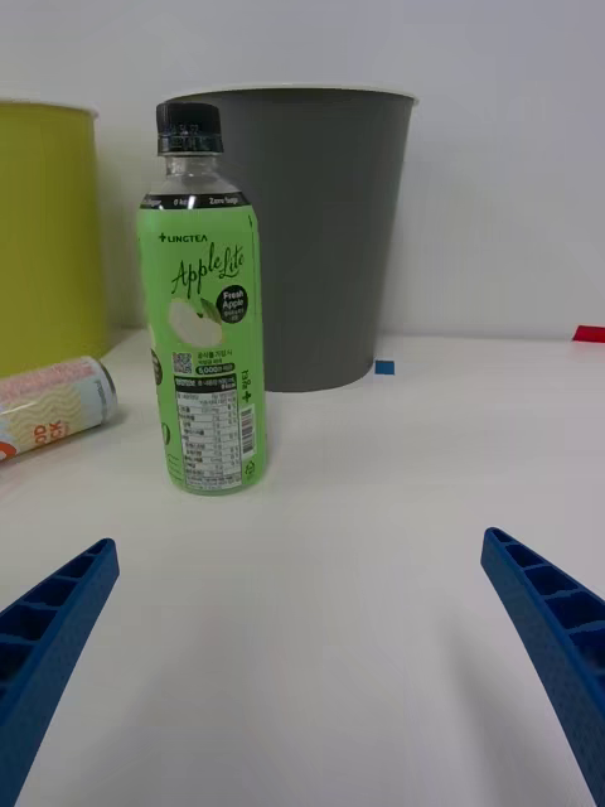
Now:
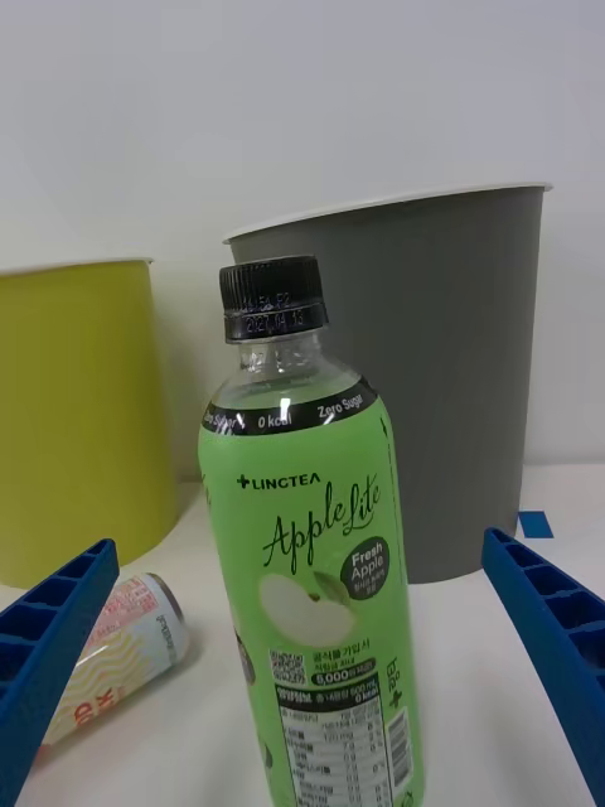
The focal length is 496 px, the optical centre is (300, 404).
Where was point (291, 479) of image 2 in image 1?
[190, 237]
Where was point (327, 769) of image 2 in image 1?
[202, 432]
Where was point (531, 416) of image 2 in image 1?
[402, 296]
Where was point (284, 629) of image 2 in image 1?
[181, 336]
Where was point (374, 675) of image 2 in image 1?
[234, 374]
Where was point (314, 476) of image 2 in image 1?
[204, 236]
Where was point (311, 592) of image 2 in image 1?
[198, 311]
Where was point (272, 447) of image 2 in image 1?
[181, 216]
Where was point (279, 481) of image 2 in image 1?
[183, 237]
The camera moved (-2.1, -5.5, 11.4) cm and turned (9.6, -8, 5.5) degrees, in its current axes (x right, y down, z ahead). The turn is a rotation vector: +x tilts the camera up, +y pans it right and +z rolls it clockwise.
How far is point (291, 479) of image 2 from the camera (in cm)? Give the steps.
Same point in image 1: (190, 237)
Lens distortion: small
Without the rotation = (190, 237) rotated by (-9.6, 8, -5.5) degrees = (253, 335)
Disparity in y = 335 − 479 = -144 px
Pixels from centre = 335 − 404 = -69 px
Depth = (focal length × move down − pixels from centre × move ahead) ÷ disparity = (496 × (-5.5) − (-69) × 11.4) ÷ (-144) = (-2728 − (-786.6)) ÷ (-144) = -1941.4 ÷ (-144) = 13.5 cm
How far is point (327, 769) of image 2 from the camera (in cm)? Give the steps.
Same point in image 1: (202, 432)
Lens distortion: small
Without the rotation = (202, 432) rotated by (-9.6, 8, -5.5) degrees = (278, 522)
Disparity in y = 522 − 769 = -247 px
Pixels from centre = 522 − 404 = 118 px
Depth = (focal length × move down − pixels from centre × move ahead) ÷ disparity = (496 × (-5.5) − 118 × 11.4) ÷ (-247) = (-2728 − 1345.2) ÷ (-247) = -4073.2 ÷ (-247) = 16.5 cm
